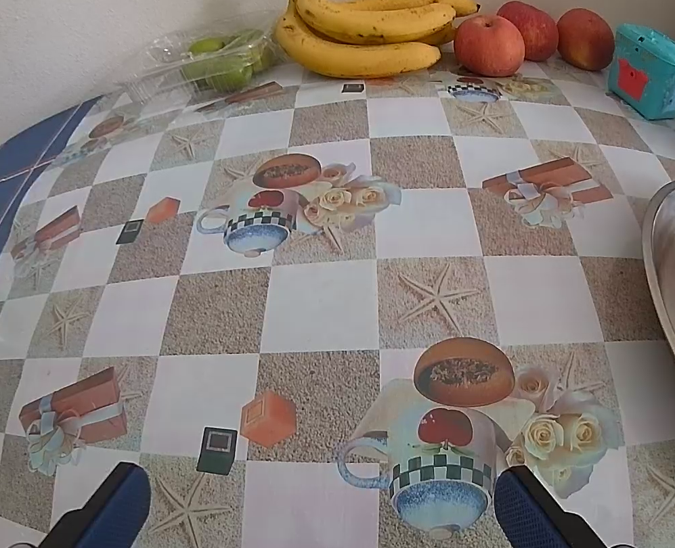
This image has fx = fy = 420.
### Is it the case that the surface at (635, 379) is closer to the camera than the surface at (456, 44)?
yes

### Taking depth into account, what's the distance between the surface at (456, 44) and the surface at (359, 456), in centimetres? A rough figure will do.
40

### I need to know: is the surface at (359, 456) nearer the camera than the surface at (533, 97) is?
yes

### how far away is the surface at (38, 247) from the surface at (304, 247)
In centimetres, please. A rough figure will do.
28

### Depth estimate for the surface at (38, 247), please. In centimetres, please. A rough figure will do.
33

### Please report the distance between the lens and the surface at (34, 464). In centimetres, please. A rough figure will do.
20

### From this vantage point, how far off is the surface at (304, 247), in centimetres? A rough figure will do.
28

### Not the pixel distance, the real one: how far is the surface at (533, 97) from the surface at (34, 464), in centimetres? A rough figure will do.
52

